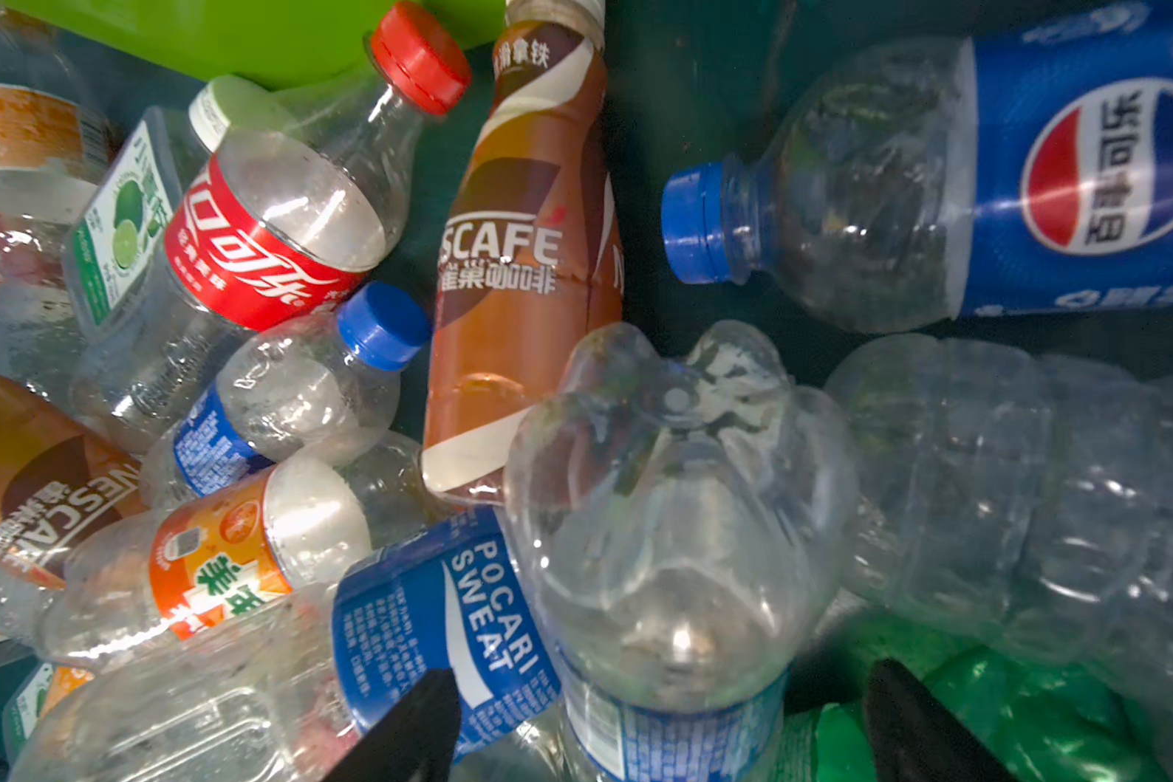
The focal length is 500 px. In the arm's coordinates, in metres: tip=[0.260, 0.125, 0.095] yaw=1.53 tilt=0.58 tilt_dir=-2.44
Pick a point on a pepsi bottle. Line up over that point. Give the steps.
Pepsi bottle: pixel (1113, 158)
Where the gripper would land: (641, 692)
Error right in the image ~ 0.074 m
Error up in the image ~ 0.090 m
Image right, in the arm's axes = (cos(yaw), sin(yaw)) = (cos(1.53), sin(1.53)) = (0.041, 0.999)
Image up, in the arm's axes = (-sin(yaw), cos(yaw)) = (-0.999, 0.041)
Move = error right * image right + error up * image up = 0.074 * (0.041, 0.999) + 0.090 * (-0.999, 0.041) = (-0.087, 0.078) m
Goal = tip + move = (0.260, 0.125) + (-0.087, 0.078) = (0.173, 0.203) m
Length of the move = sqrt((-0.087)**2 + 0.078**2) = 0.117 m
Lined up before the move (within 0.02 m)? 0.117 >= 0.02, so no
